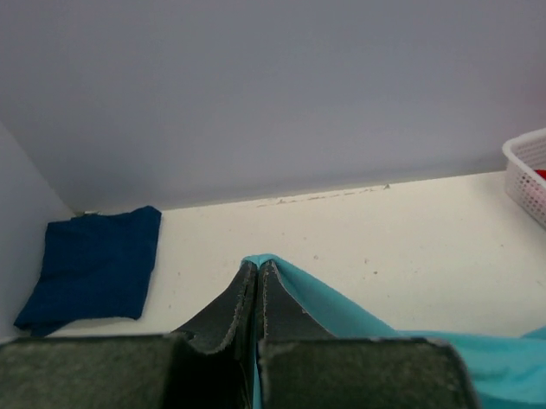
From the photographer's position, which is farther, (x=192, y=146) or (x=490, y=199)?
(x=490, y=199)

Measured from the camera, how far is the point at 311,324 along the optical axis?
0.261ft

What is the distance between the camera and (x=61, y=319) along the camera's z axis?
0.542 m

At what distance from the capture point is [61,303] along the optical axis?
0.553m

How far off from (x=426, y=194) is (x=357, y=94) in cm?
27.5

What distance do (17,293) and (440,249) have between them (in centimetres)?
73.2

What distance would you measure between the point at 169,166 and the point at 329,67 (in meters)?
0.345

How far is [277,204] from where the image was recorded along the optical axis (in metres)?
0.712

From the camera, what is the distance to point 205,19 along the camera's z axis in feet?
1.532

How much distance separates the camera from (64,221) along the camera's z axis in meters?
0.662

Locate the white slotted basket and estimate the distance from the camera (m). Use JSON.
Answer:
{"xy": [529, 175], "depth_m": 0.585}

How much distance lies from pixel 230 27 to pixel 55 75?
0.884 feet

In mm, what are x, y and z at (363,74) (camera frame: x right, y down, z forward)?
(150, -215, 554)

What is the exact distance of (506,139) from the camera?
702 mm

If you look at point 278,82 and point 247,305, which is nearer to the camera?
point 247,305

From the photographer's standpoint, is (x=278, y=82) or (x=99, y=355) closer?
(x=99, y=355)

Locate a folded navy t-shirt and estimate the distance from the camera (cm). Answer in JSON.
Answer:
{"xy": [93, 266], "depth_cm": 59.6}

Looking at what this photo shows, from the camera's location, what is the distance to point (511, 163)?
0.628 m

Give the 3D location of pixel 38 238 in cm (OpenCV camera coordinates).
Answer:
(-42.8, 6.2, 61.8)
